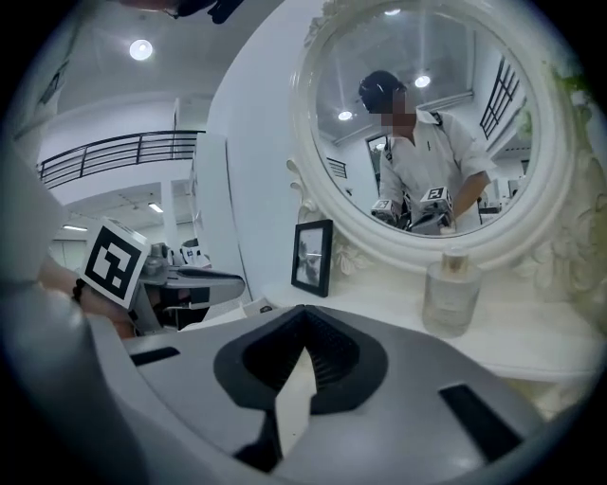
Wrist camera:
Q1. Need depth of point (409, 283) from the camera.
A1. Relative to the camera, point (409, 283) sits at a depth of 20.5 centimeters.

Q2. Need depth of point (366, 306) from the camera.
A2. Relative to the camera, point (366, 306) sits at a depth of 22.1 centimeters.

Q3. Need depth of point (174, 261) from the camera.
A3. Relative to the camera, point (174, 261) sits at a depth of 223.3 centimeters.

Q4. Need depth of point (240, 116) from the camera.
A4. Relative to the camera, point (240, 116) sits at a depth of 72.1 centimeters.

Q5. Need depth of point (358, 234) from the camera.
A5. Relative to the camera, point (358, 234) sits at a depth of 25.4 centimeters.

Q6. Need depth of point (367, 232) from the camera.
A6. Relative to the camera, point (367, 232) sits at a depth of 24.0 centimeters.

